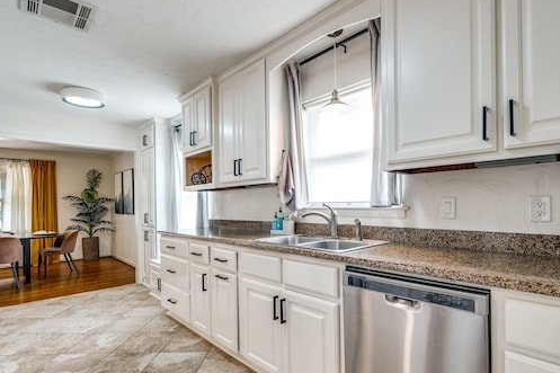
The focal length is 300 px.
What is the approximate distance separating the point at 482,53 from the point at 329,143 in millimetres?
1291

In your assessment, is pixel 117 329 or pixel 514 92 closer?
pixel 514 92

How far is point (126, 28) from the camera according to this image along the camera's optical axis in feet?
7.62

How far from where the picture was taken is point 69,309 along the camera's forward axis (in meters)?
3.62

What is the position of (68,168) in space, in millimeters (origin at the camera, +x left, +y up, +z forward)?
(4751, 373, 7179)

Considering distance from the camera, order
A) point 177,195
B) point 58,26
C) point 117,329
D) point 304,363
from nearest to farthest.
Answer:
1. point 304,363
2. point 58,26
3. point 117,329
4. point 177,195

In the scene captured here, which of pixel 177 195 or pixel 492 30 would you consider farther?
pixel 177 195

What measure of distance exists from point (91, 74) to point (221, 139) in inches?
54.6

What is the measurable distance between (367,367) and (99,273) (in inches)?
224

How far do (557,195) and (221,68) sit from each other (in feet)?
8.76

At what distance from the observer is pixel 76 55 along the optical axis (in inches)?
107

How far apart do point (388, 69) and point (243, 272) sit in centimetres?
152

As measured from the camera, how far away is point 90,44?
254 centimetres

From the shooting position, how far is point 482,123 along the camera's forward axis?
125 centimetres

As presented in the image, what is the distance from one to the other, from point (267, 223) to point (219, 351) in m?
1.15

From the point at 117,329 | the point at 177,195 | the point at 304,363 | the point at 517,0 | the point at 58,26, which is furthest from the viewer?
the point at 177,195

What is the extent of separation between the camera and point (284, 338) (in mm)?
1747

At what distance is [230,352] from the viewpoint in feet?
7.47

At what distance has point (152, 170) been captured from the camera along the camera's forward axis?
452 cm

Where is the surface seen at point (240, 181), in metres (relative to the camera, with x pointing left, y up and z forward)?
(0.34, 0.03, 2.72)

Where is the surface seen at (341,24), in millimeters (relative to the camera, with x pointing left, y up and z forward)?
(-395, 1008, 1955)

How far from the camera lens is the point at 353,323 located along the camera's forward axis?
137 centimetres

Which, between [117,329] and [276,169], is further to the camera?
[117,329]
